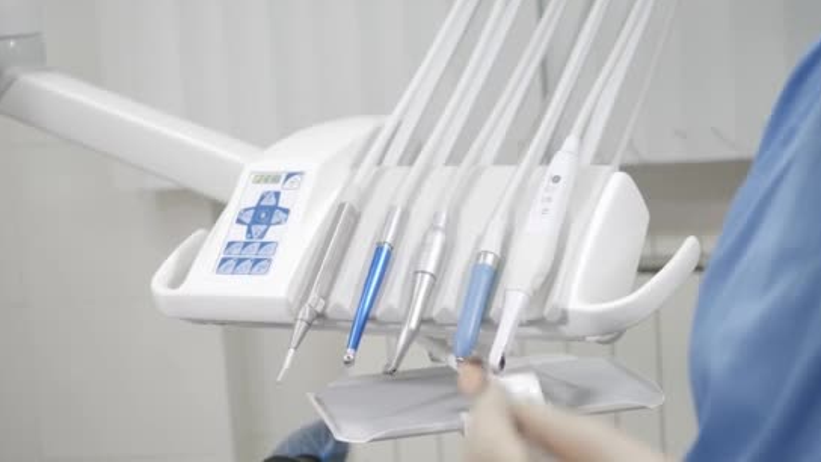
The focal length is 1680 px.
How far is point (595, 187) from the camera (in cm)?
166.8
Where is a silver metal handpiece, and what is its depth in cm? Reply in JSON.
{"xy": [323, 277], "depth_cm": 169.7}
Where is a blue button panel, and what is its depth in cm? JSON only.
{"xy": [258, 224], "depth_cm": 178.4}
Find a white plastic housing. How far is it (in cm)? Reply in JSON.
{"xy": [325, 171], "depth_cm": 181.6}
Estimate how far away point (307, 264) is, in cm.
171.9
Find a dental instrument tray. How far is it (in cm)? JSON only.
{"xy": [450, 406], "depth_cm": 163.4}
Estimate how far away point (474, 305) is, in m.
1.594
